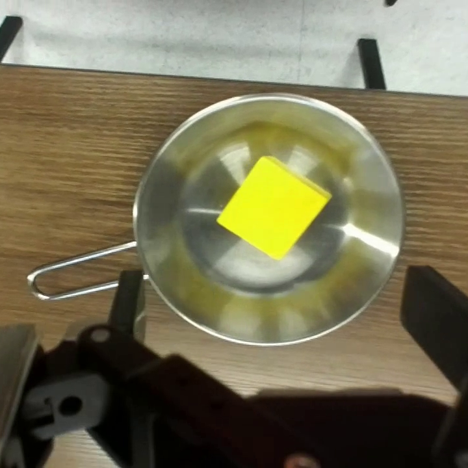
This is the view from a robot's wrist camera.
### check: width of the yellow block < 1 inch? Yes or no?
No

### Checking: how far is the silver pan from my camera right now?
Around 10.9 inches

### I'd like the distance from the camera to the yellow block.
Around 9.4 inches

